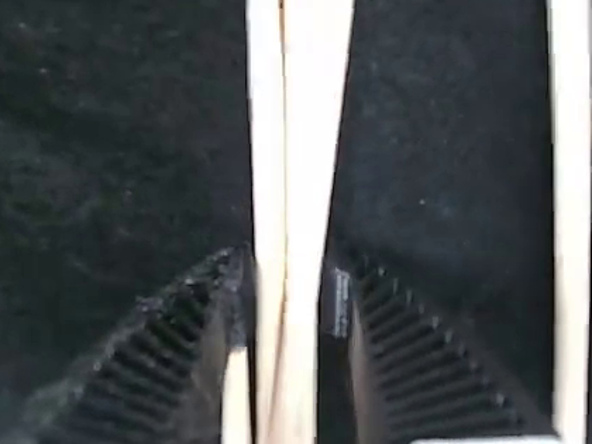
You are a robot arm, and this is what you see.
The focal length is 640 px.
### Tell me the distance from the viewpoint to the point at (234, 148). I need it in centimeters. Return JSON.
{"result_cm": 11.2}

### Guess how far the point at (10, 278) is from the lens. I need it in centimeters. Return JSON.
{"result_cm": 11.9}

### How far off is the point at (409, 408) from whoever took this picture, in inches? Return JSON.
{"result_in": 3.6}

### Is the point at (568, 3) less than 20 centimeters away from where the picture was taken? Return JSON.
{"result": true}

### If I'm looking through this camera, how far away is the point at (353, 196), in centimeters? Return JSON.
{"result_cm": 11.6}

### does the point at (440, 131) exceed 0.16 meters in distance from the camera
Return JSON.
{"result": false}

